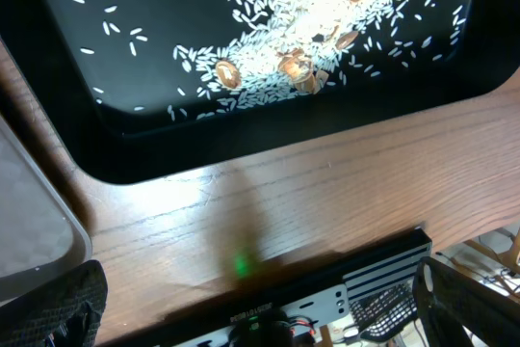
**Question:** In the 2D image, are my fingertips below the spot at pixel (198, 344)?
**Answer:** No.

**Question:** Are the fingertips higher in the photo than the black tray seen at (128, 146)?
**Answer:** No.

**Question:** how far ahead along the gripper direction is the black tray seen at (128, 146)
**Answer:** About 0.12 metres.

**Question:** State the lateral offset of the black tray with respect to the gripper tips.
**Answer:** Left by 0.08 metres.

